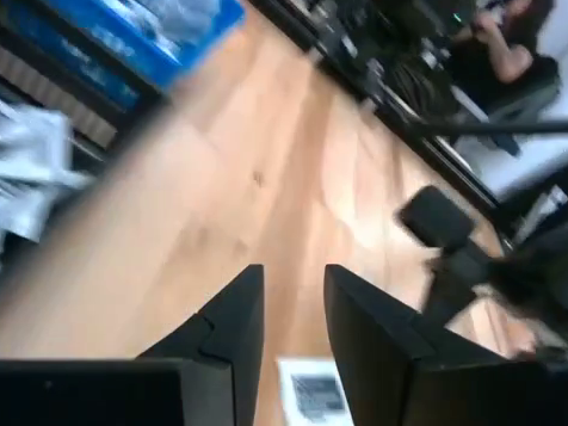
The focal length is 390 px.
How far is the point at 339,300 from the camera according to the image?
0.296 feet

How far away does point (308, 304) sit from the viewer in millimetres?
260

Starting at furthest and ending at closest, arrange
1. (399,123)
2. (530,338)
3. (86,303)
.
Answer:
(399,123) > (530,338) > (86,303)

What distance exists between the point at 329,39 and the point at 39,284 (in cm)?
52.5

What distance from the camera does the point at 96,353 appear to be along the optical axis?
157mm

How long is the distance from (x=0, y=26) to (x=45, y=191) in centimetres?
8.7

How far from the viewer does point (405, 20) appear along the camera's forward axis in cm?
50.3

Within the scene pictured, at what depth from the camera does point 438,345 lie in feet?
0.209

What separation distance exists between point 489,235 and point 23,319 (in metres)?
0.642

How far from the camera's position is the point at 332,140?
0.437 metres

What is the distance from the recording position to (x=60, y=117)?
197 millimetres

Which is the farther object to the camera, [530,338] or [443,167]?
[443,167]

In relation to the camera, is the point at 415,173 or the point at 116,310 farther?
the point at 415,173

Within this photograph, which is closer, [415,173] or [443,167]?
[415,173]

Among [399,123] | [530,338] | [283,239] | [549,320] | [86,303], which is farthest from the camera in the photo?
[399,123]

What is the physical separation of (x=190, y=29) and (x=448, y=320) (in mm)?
294

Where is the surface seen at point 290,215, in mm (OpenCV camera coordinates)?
(5, 2, 305)

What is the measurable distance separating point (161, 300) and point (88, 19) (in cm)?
15.6

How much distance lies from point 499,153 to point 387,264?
3740mm

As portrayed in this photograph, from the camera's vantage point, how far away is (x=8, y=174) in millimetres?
161

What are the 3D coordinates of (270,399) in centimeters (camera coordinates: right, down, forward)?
(-0.7, 9.8, 20.1)

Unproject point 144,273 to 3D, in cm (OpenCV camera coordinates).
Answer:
(-7.1, 3.1, 19.3)

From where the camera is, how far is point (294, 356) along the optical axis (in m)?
0.227
